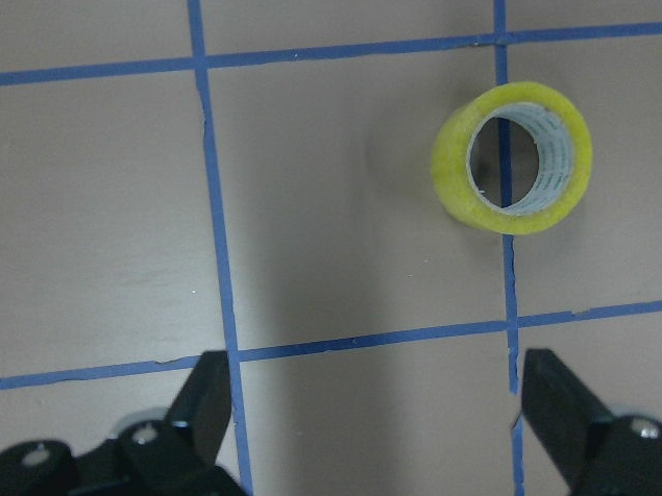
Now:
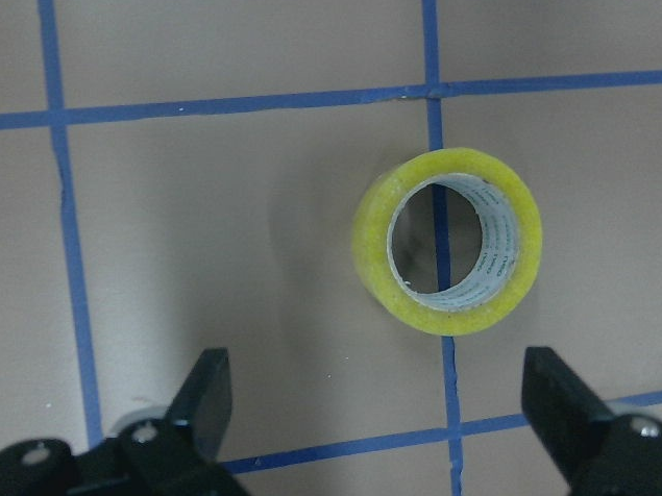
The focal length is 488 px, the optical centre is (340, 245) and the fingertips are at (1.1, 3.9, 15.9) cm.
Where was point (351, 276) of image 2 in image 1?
[431, 193]
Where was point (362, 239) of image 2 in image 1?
[447, 155]
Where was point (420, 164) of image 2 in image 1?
[494, 94]
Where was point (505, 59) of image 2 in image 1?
[560, 12]
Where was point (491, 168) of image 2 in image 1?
[551, 98]
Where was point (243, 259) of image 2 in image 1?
[344, 178]
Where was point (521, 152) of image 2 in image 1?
[573, 92]
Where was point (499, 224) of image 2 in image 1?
[556, 148]
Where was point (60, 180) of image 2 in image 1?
[203, 114]
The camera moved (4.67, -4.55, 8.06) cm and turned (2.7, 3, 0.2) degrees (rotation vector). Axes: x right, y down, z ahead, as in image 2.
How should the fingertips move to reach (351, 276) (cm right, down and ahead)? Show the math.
Match in image 1: (431, 193)
Lens distortion: small
With the camera's turn undone = (431, 193) rotated by (-2.7, -3, -0.2) degrees = (404, 216)
Shift in y = 216 - 276 = -60 px
Pixels from centre = 216 - 245 = -29 px
Depth = (focal length * move down - pixels from centre * move ahead) / shift = (488 * (-4.55) - (-29) * 8.06) / (-60) = (-2220.4 - (-233.74)) / (-60) = -1986.66 / (-60) = 33.1 cm
Right of the camera = (x - centre x) * depth / focal length = (351 - 340) * 33.1 / 488 = 0.7 cm
Down from the camera = (y - centre y) * depth / focal length = (276 - 245) * 33.1 / 488 = 2.1 cm
Offset = (right, down, depth) - fingertips = (0.7, 2.1, 33.1) - (1.1, 3.9, 15.9) = (-0.4, -1.8, 17.2) cm
Is that point where the fingertips would close? no
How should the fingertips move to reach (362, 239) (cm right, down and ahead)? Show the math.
Match in image 1: (447, 155)
Lens distortion: small
With the camera's turn undone = (447, 155) rotated by (-2.7, -3, -0.2) degrees = (420, 179)
Shift in y = 179 - 239 = -60 px
Pixels from centre = 179 - 245 = -66 px
Depth = (focal length * move down - pixels from centre * move ahead) / shift = (488 * (-4.55) - (-66) * 8.06) / (-60) = (-2220.4 - (-531.96)) / (-60) = -1688.44 / (-60) = 28.1 cm
Right of the camera = (x - centre x) * depth / focal length = (362 - 340) * 28.1 / 488 = 1.3 cm
Down from the camera = (y - centre y) * depth / focal length = (239 - 245) * 28.1 / 488 = -0.3 cm
Offset = (right, down, depth) - fingertips = (1.3, -0.3, 28.1) - (1.1, 3.9, 15.9) = (0.2, -4.2, 12.2) cm
Is that point where the fingertips would close? no
